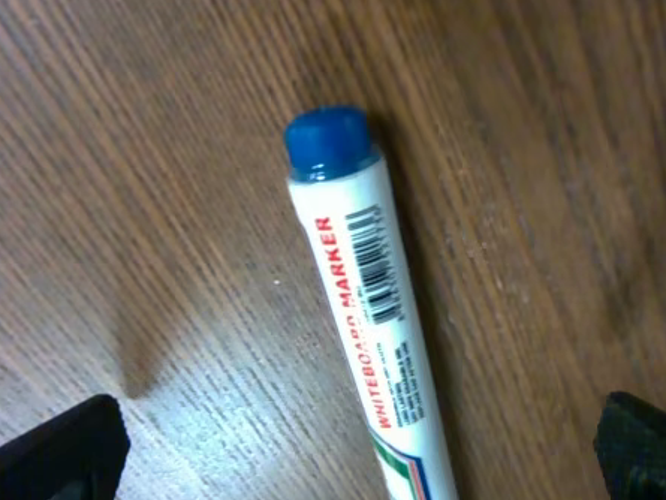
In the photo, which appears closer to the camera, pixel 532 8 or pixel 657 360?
pixel 532 8

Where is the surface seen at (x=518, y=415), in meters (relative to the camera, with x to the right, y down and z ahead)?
(0.045, 0.040, 0.113)

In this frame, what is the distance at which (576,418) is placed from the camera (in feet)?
0.376

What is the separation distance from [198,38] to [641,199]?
88mm

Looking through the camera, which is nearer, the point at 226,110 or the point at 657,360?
the point at 226,110

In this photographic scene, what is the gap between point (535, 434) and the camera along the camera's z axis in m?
0.116

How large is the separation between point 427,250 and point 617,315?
0.155ft

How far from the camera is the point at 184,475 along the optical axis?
116mm

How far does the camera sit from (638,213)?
0.094 m

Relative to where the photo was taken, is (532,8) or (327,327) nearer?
(532,8)

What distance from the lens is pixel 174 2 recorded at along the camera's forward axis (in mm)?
77

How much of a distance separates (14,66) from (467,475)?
5.00 inches

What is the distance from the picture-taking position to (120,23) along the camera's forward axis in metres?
0.078

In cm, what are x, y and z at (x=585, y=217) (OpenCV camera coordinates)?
(5.1, -0.6, 9.4)

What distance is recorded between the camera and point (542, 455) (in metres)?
0.119

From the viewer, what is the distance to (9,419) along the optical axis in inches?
4.23

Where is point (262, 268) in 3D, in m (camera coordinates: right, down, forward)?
(-0.013, 0.004, 0.095)

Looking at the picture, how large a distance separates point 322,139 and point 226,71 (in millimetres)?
22

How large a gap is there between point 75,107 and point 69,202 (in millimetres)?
17

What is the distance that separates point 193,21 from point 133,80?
0.014 meters

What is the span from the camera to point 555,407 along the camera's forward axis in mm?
113
